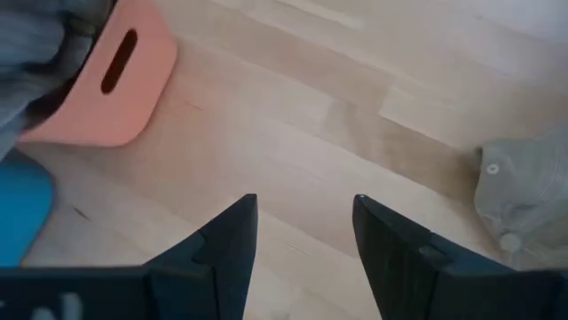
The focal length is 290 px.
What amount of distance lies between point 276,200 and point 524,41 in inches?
11.88

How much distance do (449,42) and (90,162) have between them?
0.421 metres

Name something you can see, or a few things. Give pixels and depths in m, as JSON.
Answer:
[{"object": "loose hat", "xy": [528, 191], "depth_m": 0.228}, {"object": "orange bin", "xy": [112, 84], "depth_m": 0.251}]

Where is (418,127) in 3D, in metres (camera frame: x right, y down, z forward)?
(0.138, -0.032, 0.295)

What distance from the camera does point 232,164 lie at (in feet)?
1.029

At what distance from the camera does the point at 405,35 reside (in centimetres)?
31.1

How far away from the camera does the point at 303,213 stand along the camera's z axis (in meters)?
0.295

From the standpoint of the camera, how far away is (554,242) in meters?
0.242

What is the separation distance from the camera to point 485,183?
0.243 metres

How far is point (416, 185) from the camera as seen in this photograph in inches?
11.26

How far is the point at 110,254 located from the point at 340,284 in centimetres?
24.8

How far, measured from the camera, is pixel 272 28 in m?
0.333

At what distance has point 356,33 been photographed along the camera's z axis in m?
0.319

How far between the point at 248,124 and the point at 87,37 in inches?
6.33

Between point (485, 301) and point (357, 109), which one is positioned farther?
point (357, 109)

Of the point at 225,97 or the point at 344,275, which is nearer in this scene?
the point at 344,275

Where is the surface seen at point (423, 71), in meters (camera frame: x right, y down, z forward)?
(0.148, -0.091, 0.303)
